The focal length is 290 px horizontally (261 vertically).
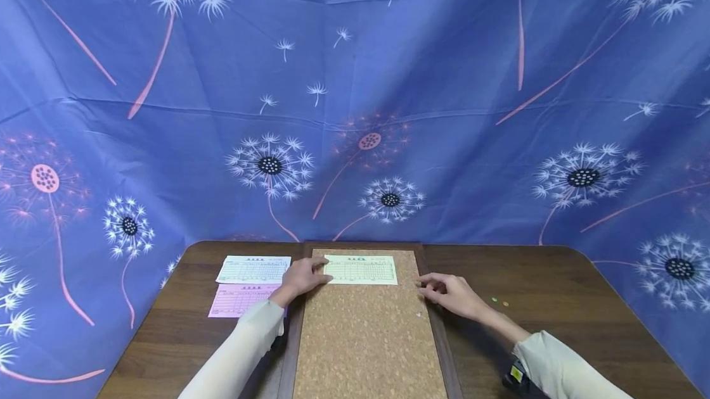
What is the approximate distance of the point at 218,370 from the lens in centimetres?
39.1

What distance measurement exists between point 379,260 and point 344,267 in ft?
0.291

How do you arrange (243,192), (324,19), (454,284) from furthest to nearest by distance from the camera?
(243,192)
(454,284)
(324,19)

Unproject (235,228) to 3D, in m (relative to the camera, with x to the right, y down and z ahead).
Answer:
(-0.304, 0.082, 0.729)

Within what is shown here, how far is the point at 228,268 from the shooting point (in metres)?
0.705

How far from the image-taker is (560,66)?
1.549 feet

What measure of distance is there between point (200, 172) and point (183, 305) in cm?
33.1

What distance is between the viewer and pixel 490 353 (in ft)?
1.930

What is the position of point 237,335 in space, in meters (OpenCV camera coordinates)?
(-0.175, 0.226, 0.431)

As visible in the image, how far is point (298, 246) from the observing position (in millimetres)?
776

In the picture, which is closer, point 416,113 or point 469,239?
point 416,113

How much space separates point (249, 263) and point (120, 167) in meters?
0.366

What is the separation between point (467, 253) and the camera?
77.3cm

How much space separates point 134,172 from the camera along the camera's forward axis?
1.774 ft

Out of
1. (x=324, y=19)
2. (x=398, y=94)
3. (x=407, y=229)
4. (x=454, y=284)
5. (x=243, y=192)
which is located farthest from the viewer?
(x=407, y=229)

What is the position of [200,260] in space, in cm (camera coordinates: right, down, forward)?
(-40.8, 17.8, 74.5)

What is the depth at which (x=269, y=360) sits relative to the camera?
53.8 cm

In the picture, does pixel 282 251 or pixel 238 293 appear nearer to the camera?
pixel 238 293

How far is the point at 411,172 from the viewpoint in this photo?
0.613 meters

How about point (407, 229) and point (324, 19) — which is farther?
point (407, 229)

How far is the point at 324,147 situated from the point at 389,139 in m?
0.119

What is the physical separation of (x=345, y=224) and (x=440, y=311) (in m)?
0.292

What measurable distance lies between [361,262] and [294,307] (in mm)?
196
